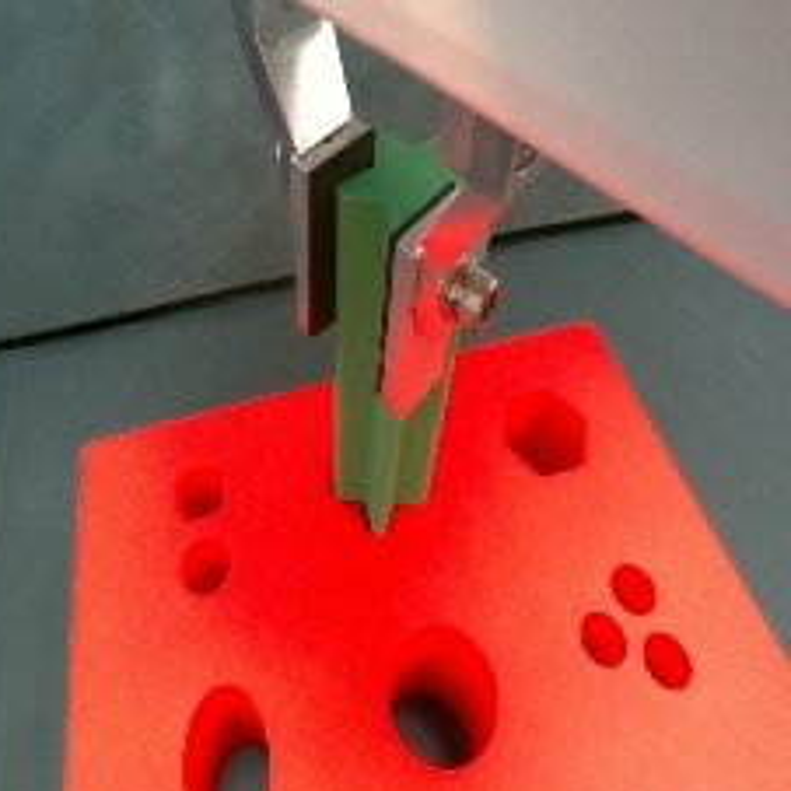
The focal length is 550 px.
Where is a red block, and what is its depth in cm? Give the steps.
Position in the image: (621, 698)
Edge pixels: (75, 612), (754, 612)
Span in pixels = 754 - 75 = 679 px
Real span ≈ 23.7 cm
Depth = focal length · real span / span in pixels = 550 · 23.7 / 679 = 19.2 cm
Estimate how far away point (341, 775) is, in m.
0.168
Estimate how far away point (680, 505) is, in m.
0.208
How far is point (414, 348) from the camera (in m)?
0.138
